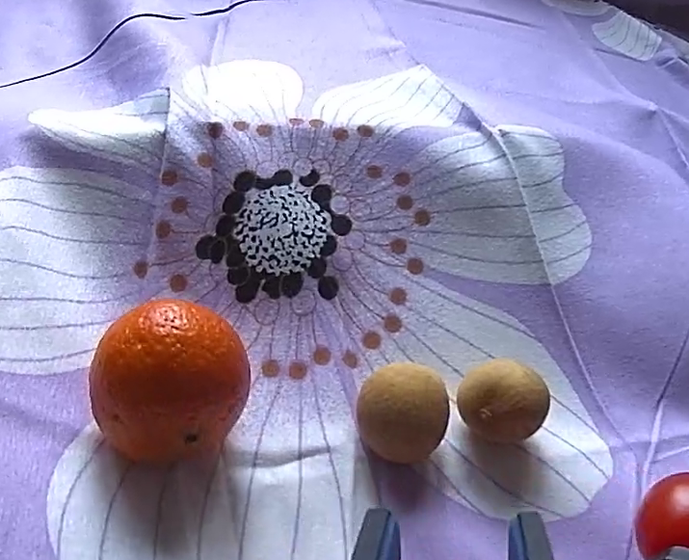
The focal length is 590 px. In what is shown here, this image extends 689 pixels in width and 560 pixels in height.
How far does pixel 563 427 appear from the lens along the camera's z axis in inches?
6.86

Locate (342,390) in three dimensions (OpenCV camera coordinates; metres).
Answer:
(-0.001, 0.033, 0.174)

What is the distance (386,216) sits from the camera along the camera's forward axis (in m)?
0.207

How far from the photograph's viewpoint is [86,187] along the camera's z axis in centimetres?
18.9

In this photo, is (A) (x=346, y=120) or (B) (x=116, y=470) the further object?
(A) (x=346, y=120)

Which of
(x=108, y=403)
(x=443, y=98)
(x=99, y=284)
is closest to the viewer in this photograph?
(x=108, y=403)

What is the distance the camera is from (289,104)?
0.227 metres

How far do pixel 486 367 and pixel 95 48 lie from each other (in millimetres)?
265

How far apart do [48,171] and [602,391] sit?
0.207 metres

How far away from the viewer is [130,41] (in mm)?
272

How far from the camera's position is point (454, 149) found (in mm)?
218

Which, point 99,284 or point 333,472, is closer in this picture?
point 333,472

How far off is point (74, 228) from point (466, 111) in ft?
0.519

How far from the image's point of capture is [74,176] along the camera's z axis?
189 millimetres

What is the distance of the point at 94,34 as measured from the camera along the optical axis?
29.4cm

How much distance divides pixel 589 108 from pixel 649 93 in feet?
0.250

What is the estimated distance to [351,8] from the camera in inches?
13.95

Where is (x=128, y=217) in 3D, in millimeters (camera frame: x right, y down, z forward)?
(-73, -23, 189)

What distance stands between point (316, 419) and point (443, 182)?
0.098m

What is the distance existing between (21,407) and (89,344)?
0.100 ft

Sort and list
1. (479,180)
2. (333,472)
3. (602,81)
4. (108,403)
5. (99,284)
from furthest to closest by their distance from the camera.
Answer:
(602,81)
(479,180)
(99,284)
(333,472)
(108,403)

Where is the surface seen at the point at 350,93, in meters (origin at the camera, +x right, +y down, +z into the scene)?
(0.000, -0.082, 0.252)

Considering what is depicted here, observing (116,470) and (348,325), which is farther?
(348,325)
